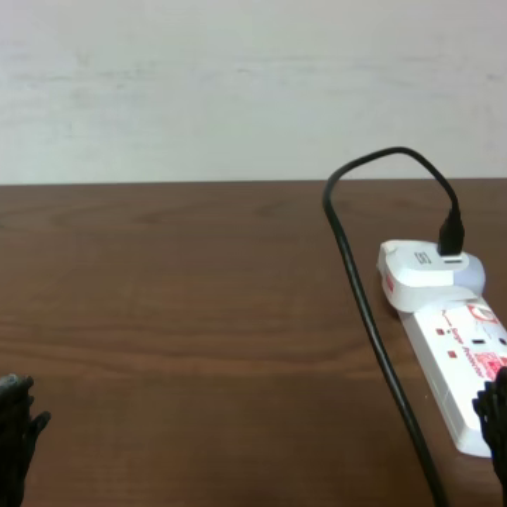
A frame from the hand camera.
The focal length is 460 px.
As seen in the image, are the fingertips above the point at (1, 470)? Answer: Yes.
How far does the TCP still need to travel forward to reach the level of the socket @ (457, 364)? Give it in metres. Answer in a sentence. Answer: The axial distance from the jaws to the socket @ (457, 364) is 0.165 metres.
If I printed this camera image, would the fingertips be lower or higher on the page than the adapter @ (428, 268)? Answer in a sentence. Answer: The fingertips are lower in the camera image.
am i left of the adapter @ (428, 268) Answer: yes
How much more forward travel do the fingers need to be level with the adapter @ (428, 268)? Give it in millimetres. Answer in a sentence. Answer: The forward offset of the adapter @ (428, 268) from the gripper's fingertips along the tool axis is 226 millimetres.
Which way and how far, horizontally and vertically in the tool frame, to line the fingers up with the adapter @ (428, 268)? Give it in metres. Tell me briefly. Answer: Move 0.130 metres to the right and 0.078 metres down.
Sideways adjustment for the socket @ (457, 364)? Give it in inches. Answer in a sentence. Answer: Taken left-right from the claw, the socket @ (457, 364) is located 5.3 inches to the right.
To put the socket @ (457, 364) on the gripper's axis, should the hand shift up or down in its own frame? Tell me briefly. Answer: Go down.
